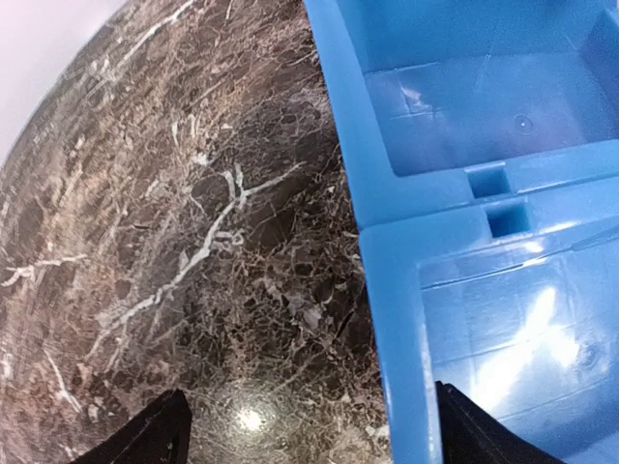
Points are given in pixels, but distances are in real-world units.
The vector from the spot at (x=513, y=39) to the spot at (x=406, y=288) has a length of 23.0 cm.
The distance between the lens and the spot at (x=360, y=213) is 8.0 cm.
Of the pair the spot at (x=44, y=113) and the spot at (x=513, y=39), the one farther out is the spot at (x=44, y=113).
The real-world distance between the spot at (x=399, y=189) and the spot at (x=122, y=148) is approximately 26.4 cm.
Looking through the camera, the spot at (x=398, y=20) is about 17.1 cm away.
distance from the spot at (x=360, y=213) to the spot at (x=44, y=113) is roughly 44.7 cm
